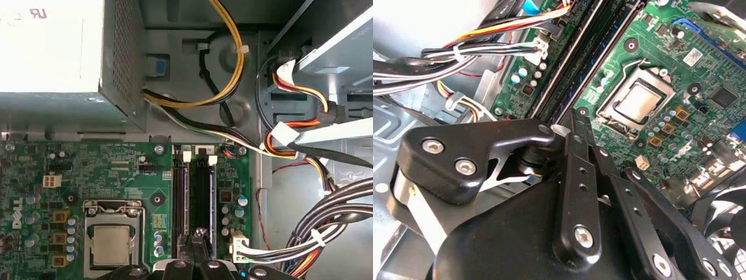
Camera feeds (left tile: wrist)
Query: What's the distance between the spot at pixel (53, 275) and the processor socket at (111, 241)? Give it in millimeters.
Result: 59 millimeters
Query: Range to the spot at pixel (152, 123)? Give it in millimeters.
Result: 250 millimeters
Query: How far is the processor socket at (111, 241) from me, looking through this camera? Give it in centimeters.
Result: 22.3 centimeters
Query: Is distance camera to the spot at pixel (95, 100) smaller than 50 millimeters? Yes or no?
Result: no
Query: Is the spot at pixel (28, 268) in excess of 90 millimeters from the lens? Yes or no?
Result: yes
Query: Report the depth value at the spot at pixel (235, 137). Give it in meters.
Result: 0.233 meters
